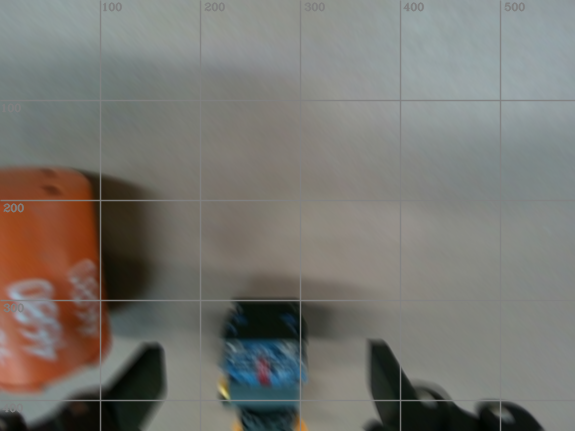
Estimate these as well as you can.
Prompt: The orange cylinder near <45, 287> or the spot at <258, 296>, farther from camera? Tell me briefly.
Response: Farther: the spot at <258, 296>

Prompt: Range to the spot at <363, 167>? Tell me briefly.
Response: Around 14.1 cm.

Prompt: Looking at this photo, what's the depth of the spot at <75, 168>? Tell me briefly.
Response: Looks like 14.4 cm.

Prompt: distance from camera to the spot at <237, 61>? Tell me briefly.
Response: Depth: 12.6 cm.

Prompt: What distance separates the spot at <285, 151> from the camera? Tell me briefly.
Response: I'd estimate 13.9 cm.

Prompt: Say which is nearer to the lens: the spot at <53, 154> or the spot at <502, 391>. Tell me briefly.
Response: Closer: the spot at <53, 154>

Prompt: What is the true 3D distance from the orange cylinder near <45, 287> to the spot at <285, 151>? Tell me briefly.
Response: I get 10.2 cm.

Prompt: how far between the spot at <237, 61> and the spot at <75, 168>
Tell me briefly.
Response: Close to 8.1 cm.

